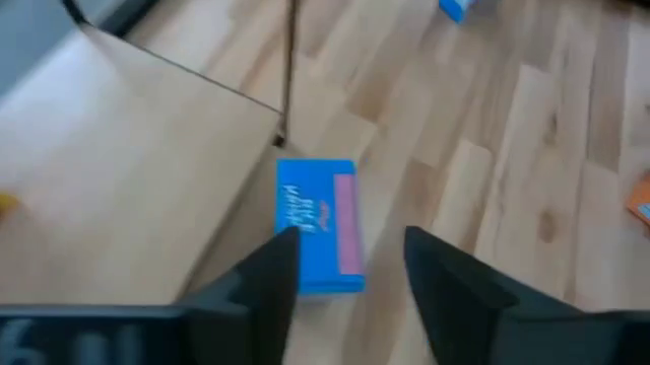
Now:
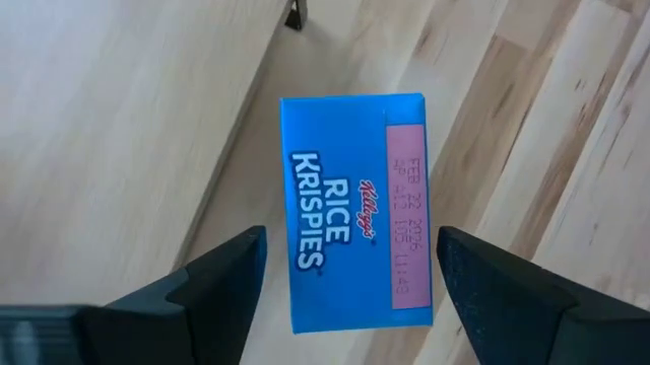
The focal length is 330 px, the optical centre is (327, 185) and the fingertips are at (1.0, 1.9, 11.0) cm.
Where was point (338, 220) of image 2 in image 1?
[307, 221]
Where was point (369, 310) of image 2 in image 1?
[326, 275]
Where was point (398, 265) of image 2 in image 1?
[344, 248]
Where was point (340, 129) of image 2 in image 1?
[310, 174]
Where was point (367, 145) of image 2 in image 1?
[324, 183]
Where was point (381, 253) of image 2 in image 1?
[333, 241]
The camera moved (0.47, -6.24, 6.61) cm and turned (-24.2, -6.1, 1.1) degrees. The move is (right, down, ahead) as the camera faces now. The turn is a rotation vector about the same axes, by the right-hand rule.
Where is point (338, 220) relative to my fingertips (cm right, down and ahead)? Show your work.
Match in image 1: (307, 221)
Lens distortion: small
Corrected for the turn = (307, 221) rotated by (24.2, 6.1, -1.1) degrees = (342, 78)
Shift in y = 78 − 220 = -142 px
Pixels from centre = 78 − 185 = -107 px
Depth = (focal length × move down − pixels from centre × move ahead) / shift = (330 × (-6.24) − (-107) × 6.61) / (-142) = (-2059.2 − (-707.27)) / (-142) = -1351.93 / (-142) = 9.5 cm
Right of the camera = (x − centre x) × depth / focal length = (338 − 327) × 9.5 / 330 = 0.3 cm
Down from the camera = (y − centre y) × depth / focal length = (220 − 185) × 9.5 / 330 = 1.0 cm
From the fingertips = (right, down, depth) − fingertips = (0.3, 1.0, 9.5) − (1.0, 1.9, 11.0) = (-0.7, -0.9, -1.5) cm
Would closing now pinch that exact spot? maybe
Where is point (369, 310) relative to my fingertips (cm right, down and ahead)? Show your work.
Match in image 1: (326, 275)
Lens distortion: small
Corrected for the turn = (326, 275) rotated by (24.2, 6.1, -1.1) degrees = (362, 133)
Shift in y = 133 − 310 = -177 px
Pixels from centre = 133 − 185 = -52 px
Depth = (focal length × move down − pixels from centre × move ahead) / shift = (330 × (-6.24) − (-52) × 6.61) / (-177) = (-2059.2 − (-343.72)) / (-177) = -1715.48 / (-177) = 9.7 cm
Right of the camera = (x − centre x) × depth / focal length = (369 − 327) × 9.7 / 330 = 1.2 cm
Down from the camera = (y − centre y) × depth / focal length = (310 − 185) × 9.7 / 330 = 3.7 cm
From the fingertips = (right, down, depth) − fingertips = (1.2, 3.7, 9.7) − (1.0, 1.9, 11.0) = (0.2, 1.8, -1.3) cm
Would closing now pinch that exact spot? maybe
